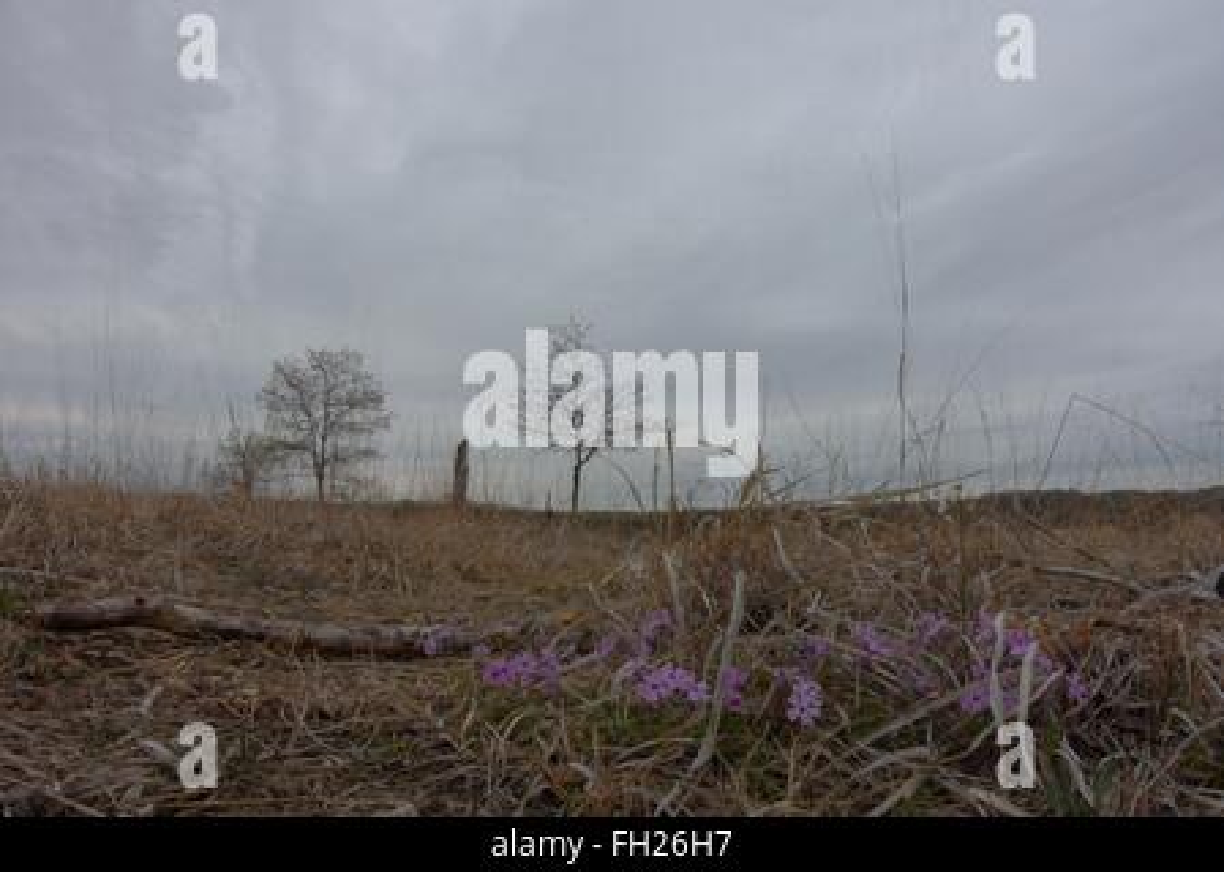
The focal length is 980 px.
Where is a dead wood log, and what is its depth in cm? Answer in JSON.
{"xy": [265, 630], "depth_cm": 226.0}
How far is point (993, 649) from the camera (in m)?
1.582
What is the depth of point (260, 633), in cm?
225.5
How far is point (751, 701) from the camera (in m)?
1.542
